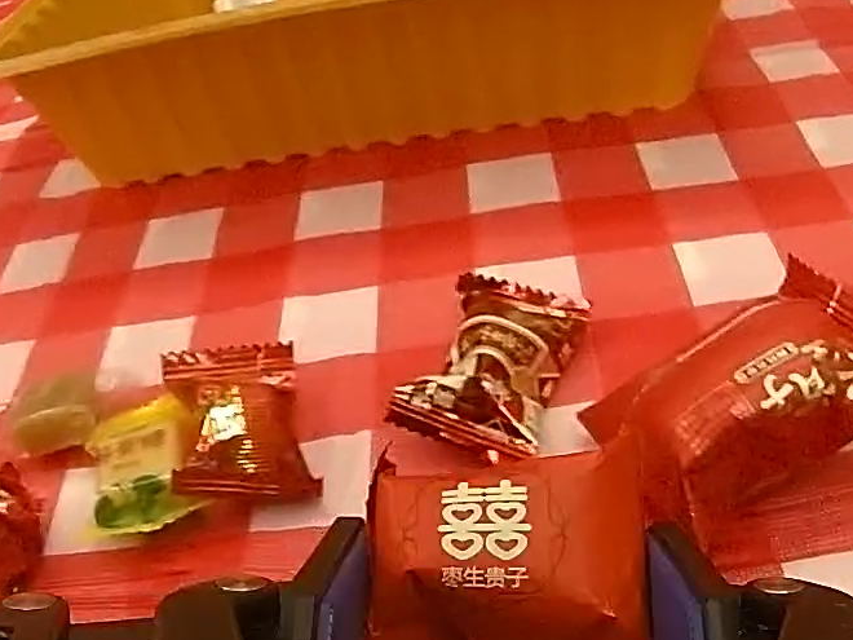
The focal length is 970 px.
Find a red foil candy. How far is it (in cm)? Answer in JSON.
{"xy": [785, 383], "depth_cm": 17.8}
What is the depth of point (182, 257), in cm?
29.5
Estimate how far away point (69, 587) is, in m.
0.197
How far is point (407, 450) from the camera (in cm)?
21.9
